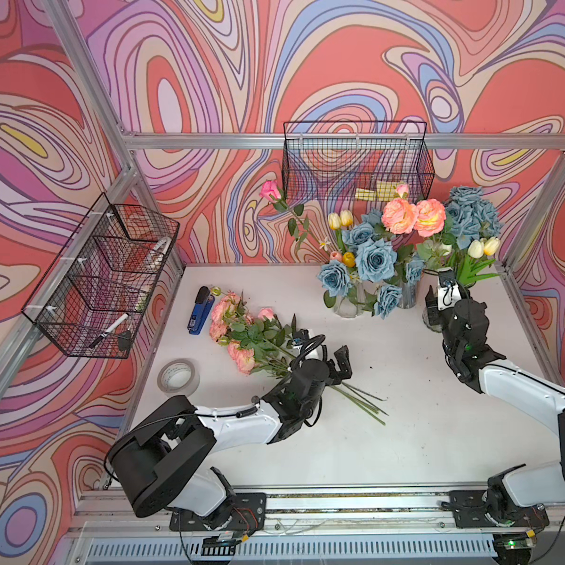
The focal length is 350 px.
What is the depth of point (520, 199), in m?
1.079
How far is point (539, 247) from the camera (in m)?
1.104
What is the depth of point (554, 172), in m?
0.987
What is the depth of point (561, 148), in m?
0.925
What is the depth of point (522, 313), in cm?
112.9
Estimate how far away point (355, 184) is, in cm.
104.4
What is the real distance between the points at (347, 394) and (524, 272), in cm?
76.7
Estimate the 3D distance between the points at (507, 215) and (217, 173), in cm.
91.9
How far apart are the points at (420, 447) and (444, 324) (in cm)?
31.9
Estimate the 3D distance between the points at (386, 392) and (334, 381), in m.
0.211
